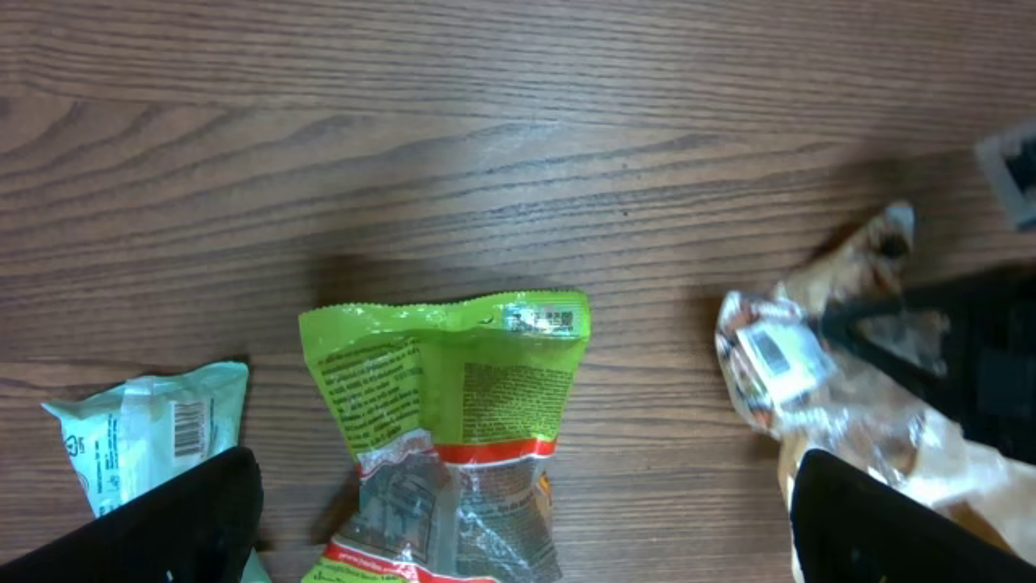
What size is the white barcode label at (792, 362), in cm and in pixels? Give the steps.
True span ≈ 4.3 cm
Edges: (768, 321), (807, 389)
Span in the image = sqrt((807 - 768)^2 + (389 - 321)^2) = 78 px
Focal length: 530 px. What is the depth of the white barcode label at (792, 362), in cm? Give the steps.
Depth = focal length * true span / span in the image = 530 * 4.3 / 78 = 29.2 cm
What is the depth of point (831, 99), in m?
0.286
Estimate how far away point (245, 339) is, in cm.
26.4
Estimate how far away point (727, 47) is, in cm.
27.3
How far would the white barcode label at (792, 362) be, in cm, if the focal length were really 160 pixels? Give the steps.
Depth = focal length * true span / span in the image = 160 * 4.3 / 78 = 8.8 cm
